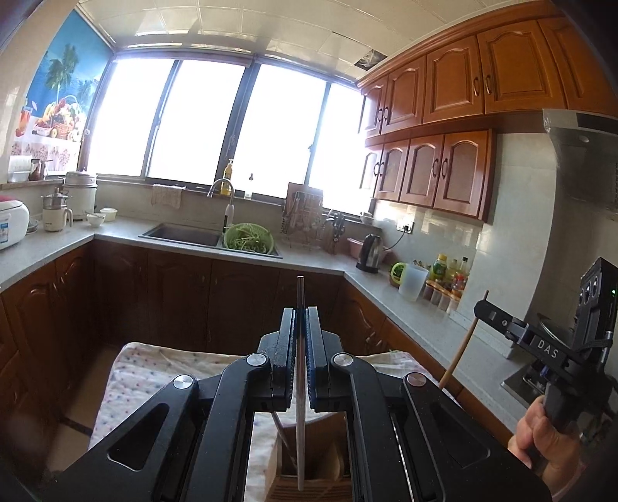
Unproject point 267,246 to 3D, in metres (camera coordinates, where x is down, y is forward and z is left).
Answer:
(-0.041, 1.418, 0.177)

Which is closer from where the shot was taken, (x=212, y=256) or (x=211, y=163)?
(x=212, y=256)

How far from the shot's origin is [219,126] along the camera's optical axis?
1.625 metres

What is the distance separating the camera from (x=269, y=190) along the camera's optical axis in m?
1.824

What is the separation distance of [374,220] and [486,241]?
132.7 centimetres

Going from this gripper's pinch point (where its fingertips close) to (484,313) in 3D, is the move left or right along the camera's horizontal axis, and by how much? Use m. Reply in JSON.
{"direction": "right", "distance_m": 0.176}

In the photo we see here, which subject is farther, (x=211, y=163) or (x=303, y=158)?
(x=303, y=158)

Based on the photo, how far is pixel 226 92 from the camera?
1552 millimetres

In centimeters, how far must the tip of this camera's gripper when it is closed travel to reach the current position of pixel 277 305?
119.9

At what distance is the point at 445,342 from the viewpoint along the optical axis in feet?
2.218

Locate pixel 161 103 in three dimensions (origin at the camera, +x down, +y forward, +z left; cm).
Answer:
(-121.5, 141.7, 110.2)

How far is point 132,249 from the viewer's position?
3.329 feet

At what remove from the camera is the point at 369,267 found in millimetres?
1419

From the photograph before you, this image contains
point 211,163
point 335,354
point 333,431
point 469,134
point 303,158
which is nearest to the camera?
point 335,354

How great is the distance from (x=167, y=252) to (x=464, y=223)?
1616 millimetres

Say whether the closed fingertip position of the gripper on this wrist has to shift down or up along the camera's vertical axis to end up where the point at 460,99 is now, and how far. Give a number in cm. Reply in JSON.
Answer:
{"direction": "up", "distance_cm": 73.6}

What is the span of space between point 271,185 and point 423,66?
141.8 cm

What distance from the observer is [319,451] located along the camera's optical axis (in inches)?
9.01

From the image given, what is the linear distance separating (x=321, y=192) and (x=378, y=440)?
170.5 cm

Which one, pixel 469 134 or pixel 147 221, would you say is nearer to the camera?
pixel 469 134

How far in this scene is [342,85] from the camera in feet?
5.583

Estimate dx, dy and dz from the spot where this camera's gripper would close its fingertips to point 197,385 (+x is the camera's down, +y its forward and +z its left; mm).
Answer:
(7, -68, 32)

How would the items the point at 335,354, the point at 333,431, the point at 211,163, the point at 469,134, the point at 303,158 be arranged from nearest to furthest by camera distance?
the point at 335,354
the point at 333,431
the point at 469,134
the point at 211,163
the point at 303,158

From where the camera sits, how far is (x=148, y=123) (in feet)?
4.744

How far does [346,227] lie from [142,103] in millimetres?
2022

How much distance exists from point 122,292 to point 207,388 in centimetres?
138.1

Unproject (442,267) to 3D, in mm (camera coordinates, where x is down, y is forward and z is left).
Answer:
(82, 1183, -833)
